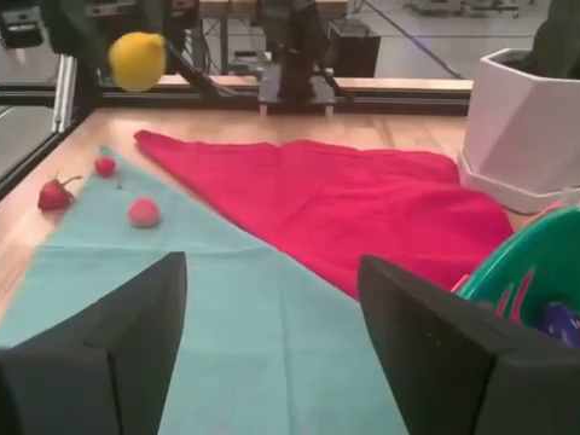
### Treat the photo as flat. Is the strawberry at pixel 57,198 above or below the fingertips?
In the photo, the strawberry at pixel 57,198 is above the fingertips.

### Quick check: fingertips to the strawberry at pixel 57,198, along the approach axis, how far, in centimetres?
31 cm from the fingertips.

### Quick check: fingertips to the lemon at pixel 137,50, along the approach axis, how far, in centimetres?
24 cm from the fingertips.

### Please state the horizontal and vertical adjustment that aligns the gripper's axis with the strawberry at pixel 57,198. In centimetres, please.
Shift 21 cm to the left and 8 cm down.

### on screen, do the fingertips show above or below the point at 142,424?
In the picture, the fingertips are above the point at 142,424.

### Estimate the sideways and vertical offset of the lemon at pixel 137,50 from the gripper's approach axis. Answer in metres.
To center the lemon at pixel 137,50 on the tool axis, the gripper moves 0.09 m to the left and 0.07 m up.

